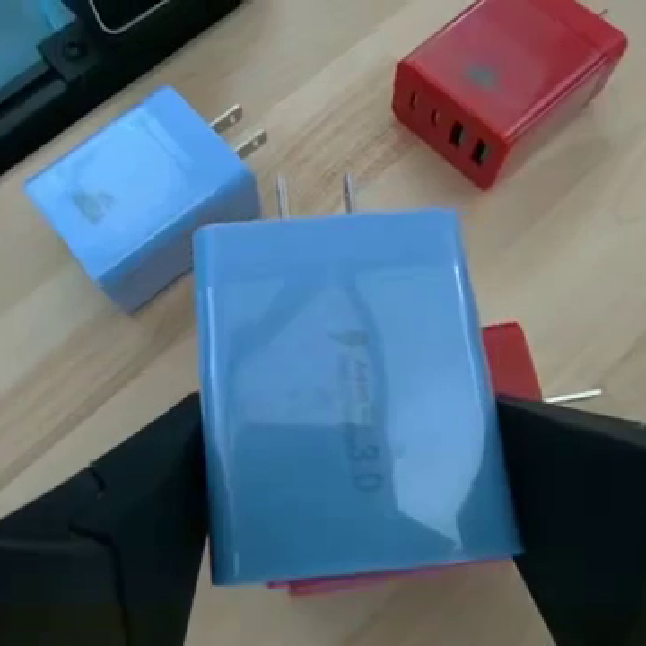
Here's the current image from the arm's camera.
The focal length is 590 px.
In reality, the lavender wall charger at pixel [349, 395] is 4.2 cm wide.
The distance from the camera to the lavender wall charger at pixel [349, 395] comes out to 8.4 cm.
